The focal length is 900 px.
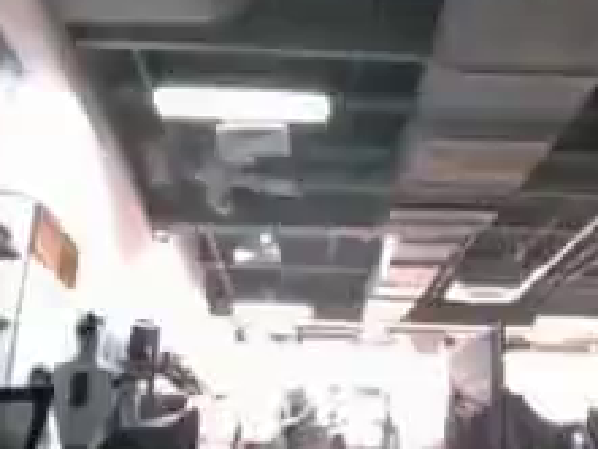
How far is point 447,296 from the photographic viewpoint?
12.921 feet

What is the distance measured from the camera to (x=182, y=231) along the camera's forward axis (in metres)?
3.95

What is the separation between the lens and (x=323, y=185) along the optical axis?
12.598ft

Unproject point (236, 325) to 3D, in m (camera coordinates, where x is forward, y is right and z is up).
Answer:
(3.818, -0.256, -0.428)

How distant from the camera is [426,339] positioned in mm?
3800

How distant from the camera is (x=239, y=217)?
3.99 meters

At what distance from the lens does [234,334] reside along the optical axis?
378.1 centimetres

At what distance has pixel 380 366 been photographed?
145.34 inches

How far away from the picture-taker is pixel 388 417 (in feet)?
11.66

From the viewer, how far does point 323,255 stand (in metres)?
3.97
